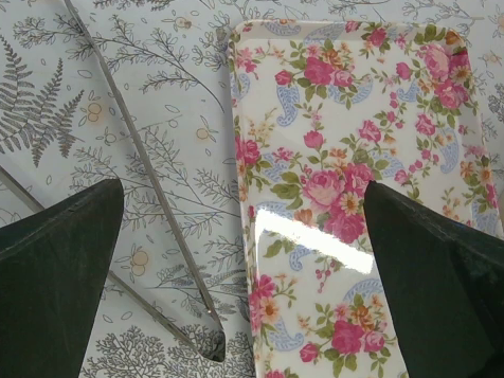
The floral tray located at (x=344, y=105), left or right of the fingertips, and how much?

Right: 7.9 cm.

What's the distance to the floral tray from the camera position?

33.6 cm.

